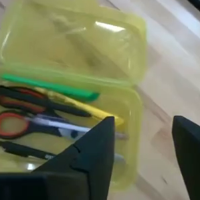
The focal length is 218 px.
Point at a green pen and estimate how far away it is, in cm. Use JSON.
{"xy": [49, 87], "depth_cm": 31.6}
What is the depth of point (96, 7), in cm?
39.1
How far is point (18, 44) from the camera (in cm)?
33.9
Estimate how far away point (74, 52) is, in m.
0.355
